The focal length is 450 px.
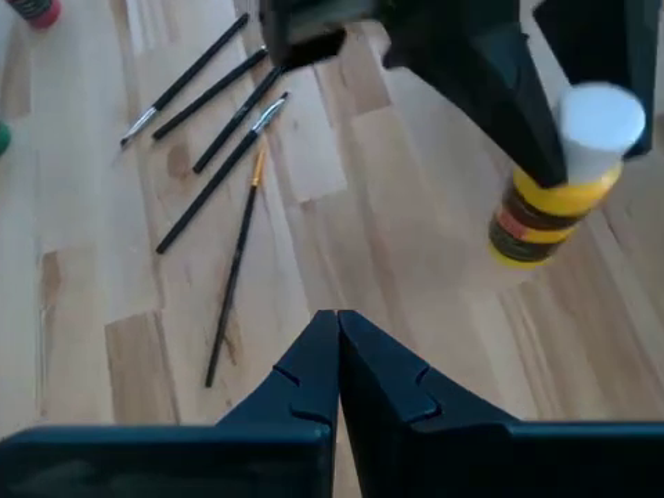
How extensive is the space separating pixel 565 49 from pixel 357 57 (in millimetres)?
165

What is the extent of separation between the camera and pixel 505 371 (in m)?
0.244

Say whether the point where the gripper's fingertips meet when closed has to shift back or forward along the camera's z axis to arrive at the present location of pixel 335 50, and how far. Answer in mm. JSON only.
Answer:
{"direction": "forward", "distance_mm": 64}

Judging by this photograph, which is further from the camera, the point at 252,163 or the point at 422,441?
the point at 252,163

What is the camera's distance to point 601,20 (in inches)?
6.33

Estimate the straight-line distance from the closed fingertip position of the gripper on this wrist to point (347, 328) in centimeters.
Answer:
1.9

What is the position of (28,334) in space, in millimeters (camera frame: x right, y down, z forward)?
(-203, 57, 284)

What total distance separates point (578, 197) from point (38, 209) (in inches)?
13.30

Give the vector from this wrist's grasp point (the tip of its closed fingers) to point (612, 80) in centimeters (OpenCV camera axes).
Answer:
(9.5, -7.7, 5.3)

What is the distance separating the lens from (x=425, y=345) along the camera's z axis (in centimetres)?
25.3

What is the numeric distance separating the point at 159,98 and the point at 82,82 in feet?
0.261

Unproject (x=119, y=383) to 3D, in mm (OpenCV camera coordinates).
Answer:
(-131, 83, 266)

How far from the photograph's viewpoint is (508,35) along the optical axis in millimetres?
143

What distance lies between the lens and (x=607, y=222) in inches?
10.28

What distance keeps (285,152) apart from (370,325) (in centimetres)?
22.5

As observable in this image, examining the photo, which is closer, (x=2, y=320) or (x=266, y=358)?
(x=266, y=358)

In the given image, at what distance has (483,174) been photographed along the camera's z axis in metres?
0.279

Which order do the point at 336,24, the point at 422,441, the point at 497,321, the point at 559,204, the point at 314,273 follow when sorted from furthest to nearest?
the point at 314,273, the point at 497,321, the point at 559,204, the point at 336,24, the point at 422,441

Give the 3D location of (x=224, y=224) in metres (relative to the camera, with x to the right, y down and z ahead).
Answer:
(-0.071, -0.016, 0.290)

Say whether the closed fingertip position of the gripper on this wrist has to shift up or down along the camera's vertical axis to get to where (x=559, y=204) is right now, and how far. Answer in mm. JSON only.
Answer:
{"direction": "up", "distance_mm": 35}

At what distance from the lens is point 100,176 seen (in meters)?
0.315

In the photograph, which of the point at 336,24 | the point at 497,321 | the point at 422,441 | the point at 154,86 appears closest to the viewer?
the point at 422,441

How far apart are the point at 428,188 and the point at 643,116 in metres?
0.137

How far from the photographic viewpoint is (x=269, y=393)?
6.4cm

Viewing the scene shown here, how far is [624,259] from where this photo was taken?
0.254m

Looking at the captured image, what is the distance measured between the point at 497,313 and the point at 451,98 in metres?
0.131

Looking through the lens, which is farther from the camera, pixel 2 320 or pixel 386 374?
pixel 2 320
